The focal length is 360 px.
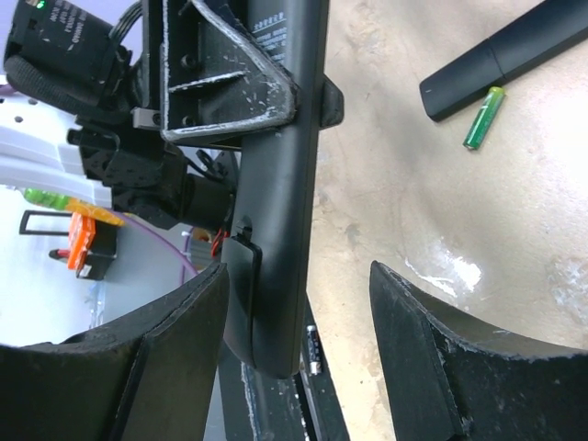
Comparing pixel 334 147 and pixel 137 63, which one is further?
pixel 334 147

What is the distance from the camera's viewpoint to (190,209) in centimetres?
41.2

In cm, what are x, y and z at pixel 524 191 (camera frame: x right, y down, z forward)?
(13.8, -2.1, 22.2)

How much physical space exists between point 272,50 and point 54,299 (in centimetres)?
243.6

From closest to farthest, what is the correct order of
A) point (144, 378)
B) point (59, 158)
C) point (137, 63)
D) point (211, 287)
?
point (144, 378)
point (211, 287)
point (137, 63)
point (59, 158)

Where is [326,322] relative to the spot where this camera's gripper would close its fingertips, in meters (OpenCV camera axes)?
(0.023, 0.065, 0.164)

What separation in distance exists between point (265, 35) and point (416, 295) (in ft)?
0.385

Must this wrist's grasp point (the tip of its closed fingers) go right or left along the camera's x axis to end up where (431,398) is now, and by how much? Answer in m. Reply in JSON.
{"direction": "right", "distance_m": 0.029}

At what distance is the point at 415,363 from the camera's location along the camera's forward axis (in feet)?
0.287

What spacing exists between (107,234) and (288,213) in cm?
73.6

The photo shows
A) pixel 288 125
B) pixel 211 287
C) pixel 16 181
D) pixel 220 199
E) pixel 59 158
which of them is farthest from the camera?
pixel 220 199

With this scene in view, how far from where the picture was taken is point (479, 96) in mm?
256

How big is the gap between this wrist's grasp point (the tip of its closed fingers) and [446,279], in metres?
0.140

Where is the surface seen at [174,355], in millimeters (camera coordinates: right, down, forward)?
(-31, 31, 86)

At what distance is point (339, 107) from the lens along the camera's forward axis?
142 millimetres

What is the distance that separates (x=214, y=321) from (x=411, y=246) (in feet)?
0.610

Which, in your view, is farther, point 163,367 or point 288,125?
point 288,125

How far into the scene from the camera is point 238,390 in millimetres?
366

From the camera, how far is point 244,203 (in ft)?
0.523

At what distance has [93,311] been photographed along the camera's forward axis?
0.802 m

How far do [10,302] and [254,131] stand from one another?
2.420 meters

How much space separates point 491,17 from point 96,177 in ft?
1.126

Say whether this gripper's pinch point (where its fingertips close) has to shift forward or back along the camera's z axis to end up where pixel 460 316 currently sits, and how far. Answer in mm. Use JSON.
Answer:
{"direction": "back", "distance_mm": 61}

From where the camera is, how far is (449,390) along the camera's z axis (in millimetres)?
68

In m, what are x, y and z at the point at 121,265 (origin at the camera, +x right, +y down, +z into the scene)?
(-0.364, 0.081, 0.728)

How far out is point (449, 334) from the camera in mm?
74

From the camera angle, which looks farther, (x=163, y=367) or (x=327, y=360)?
(x=327, y=360)
